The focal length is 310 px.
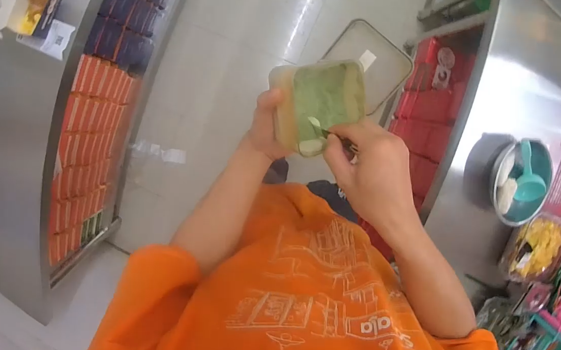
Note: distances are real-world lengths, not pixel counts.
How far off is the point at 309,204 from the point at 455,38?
3.365ft

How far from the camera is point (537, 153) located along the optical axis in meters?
0.552

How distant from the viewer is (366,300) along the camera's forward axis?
0.292 meters

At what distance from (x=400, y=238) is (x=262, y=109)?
0.203 m

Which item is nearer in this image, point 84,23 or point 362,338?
point 362,338

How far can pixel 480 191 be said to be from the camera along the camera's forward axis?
2.142 ft

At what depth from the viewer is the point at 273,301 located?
281mm

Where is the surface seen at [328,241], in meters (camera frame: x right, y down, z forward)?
(0.063, 0.090, 0.410)

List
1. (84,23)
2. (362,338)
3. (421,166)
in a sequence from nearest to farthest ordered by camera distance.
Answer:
1. (362,338)
2. (84,23)
3. (421,166)

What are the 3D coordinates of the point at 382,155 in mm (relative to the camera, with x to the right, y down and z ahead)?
(91, -16, 267)

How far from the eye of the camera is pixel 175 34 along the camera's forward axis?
1.232 metres

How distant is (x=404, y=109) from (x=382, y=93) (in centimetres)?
84.1

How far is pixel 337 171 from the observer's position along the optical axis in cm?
30.5

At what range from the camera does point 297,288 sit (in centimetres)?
31.1

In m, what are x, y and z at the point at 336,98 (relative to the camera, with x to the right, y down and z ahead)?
(0.070, -0.095, 0.376)

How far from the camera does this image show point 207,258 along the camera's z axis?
0.389 m

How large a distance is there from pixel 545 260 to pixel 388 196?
0.796m

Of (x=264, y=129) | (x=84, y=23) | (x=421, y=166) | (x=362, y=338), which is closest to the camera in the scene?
(x=362, y=338)

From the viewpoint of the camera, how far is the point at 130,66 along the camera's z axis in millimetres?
1038

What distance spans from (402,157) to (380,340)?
174 millimetres

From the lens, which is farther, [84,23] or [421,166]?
[421,166]

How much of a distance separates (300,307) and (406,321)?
120 mm

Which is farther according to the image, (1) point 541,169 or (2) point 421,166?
(2) point 421,166
